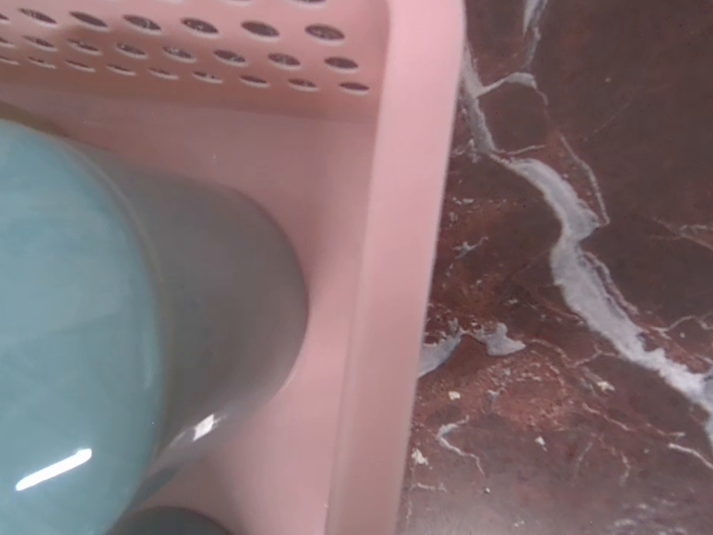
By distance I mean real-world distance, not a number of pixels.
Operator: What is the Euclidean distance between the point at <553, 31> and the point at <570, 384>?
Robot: approx 0.098 m
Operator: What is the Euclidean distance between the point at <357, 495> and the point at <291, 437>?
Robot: approx 0.090 m
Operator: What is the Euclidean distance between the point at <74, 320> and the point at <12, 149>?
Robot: approx 0.031 m
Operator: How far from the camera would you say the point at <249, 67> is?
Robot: The point at <249, 67> sits about 0.132 m away.
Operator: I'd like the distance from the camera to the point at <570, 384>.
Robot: 0.153 m, roughly.
